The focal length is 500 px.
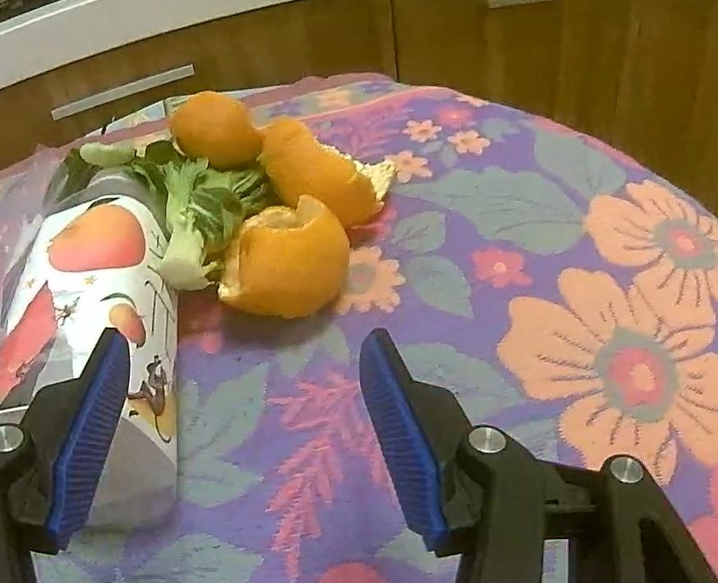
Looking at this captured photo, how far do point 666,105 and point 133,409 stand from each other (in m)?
0.842

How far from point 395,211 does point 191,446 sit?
6.39 inches

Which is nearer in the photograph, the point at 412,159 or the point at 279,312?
the point at 279,312

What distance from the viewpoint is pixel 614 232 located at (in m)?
0.247

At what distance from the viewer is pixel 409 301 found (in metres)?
0.229

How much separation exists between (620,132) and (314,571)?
2.888 ft

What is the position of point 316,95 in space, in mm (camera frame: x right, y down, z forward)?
(-31, -158, 385)

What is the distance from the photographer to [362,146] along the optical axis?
0.324m

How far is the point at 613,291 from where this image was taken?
22.0 cm

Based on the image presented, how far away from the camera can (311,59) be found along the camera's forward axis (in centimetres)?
48.3

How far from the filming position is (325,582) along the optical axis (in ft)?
0.479

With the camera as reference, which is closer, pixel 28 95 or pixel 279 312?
pixel 279 312

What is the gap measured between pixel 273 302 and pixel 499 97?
1.829 ft

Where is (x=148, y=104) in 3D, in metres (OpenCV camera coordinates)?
(-0.200, -0.179, 0.430)

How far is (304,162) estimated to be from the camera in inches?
8.99

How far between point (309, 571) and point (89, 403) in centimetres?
10.2

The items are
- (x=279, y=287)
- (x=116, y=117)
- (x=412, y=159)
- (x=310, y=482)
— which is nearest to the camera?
(x=310, y=482)

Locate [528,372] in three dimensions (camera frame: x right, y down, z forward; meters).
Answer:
(0.070, 0.034, 0.198)

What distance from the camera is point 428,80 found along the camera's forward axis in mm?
566

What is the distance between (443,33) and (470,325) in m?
0.448

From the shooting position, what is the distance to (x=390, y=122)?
1.124 feet

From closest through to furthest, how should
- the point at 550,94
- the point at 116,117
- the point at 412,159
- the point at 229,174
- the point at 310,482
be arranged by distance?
the point at 310,482
the point at 229,174
the point at 412,159
the point at 116,117
the point at 550,94
